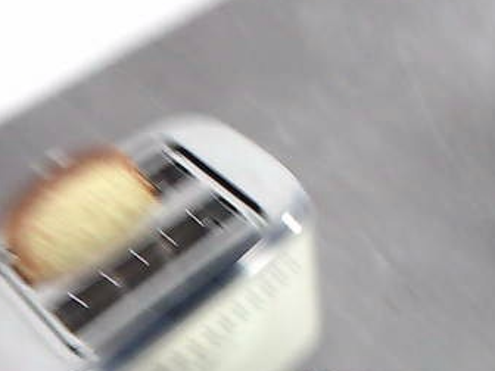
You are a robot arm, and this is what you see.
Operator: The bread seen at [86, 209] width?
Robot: A gripper closing on the bread seen at [86, 209] needs an opening of about 0.064 metres.
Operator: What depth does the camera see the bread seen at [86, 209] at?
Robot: The bread seen at [86, 209] appears at a camera distance of 0.448 metres.
